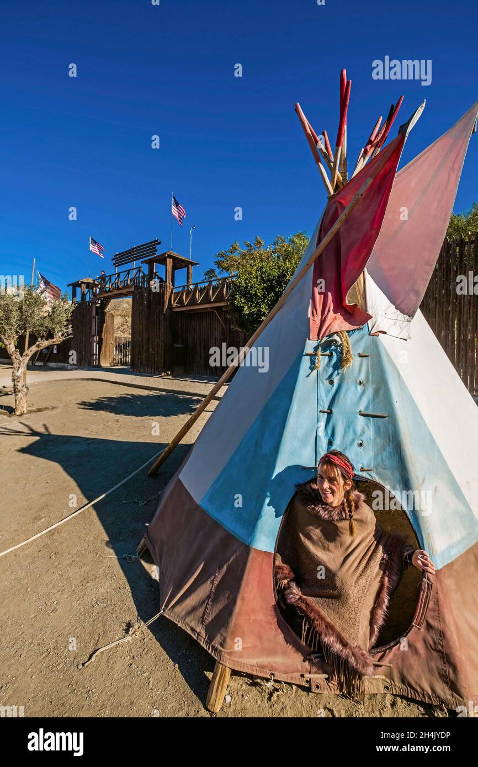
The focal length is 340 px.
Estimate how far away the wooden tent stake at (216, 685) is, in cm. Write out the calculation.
Endpoints: (224, 665), (211, 713)
Actual span ≈ 34.1 cm
Span in the image = sqrt((224 - 211)^2 + (713 - 665)^2) = 50 px
Depth = focal length * actual span / span in the image = 340 * 34.1 / 50 = 231.9 cm
